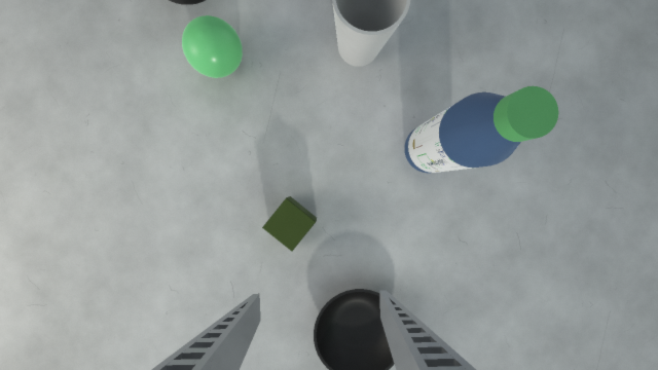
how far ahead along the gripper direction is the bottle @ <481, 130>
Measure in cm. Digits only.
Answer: 2.1
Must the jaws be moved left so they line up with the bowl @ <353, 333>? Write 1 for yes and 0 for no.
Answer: 0
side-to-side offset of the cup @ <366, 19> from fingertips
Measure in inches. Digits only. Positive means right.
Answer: +1.7
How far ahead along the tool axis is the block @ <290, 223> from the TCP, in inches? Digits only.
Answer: 4.4
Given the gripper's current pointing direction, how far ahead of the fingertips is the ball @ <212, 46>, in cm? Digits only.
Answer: 9.8
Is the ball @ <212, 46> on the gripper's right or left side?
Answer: left
